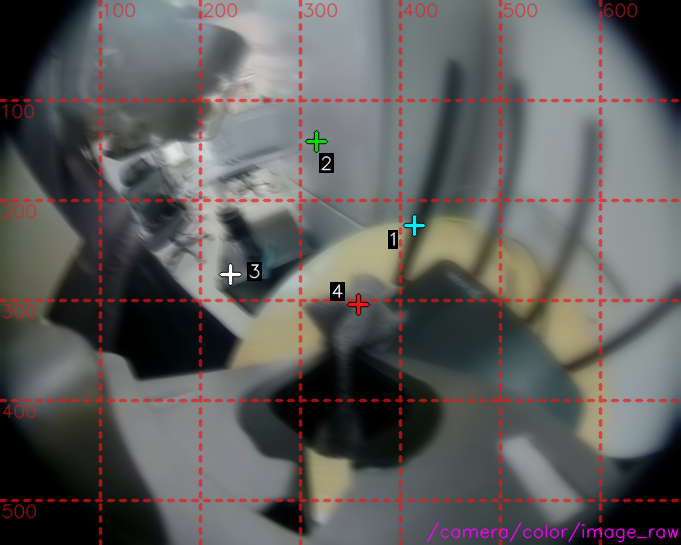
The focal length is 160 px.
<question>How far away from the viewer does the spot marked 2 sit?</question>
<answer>307 millimetres</answer>
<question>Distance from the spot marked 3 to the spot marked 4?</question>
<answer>611 millimetres</answer>
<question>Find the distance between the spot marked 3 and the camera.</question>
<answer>538 millimetres</answer>
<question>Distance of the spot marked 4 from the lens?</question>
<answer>109 millimetres</answer>
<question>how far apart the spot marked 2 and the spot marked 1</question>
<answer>338 millimetres</answer>
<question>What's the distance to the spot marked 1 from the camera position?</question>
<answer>126 millimetres</answer>
